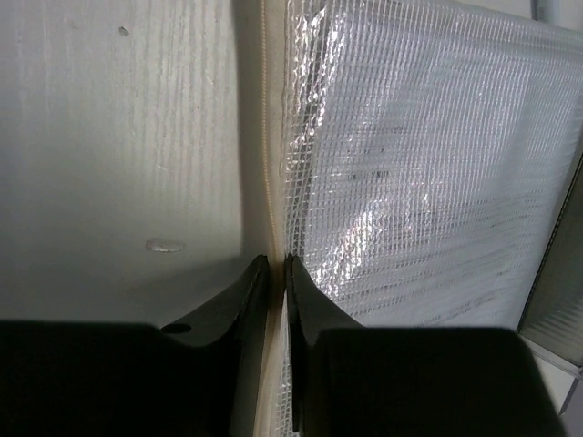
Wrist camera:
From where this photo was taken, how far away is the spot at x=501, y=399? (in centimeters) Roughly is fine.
3 centimeters.
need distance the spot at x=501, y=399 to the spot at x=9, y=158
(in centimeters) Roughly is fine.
12 centimeters.
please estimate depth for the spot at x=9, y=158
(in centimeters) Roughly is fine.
9 centimeters.
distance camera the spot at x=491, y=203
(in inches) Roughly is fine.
9 inches.
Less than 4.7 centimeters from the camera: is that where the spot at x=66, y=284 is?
No.
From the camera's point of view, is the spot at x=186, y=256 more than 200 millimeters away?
No.
